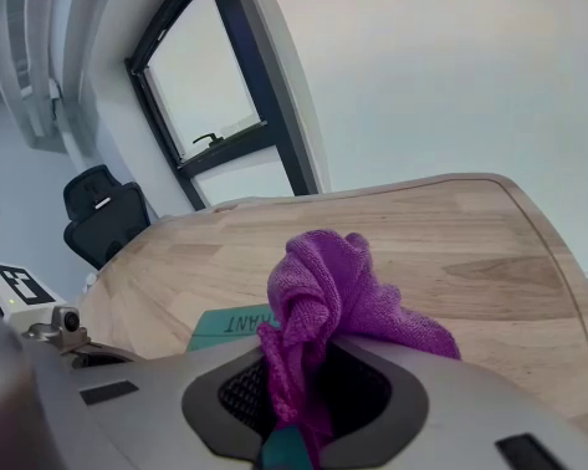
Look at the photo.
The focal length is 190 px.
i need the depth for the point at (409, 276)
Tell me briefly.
Depth: 15.8 cm.

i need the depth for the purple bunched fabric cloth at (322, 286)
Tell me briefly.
Depth: 9.0 cm.

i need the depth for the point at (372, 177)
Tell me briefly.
Depth: 68.4 cm.

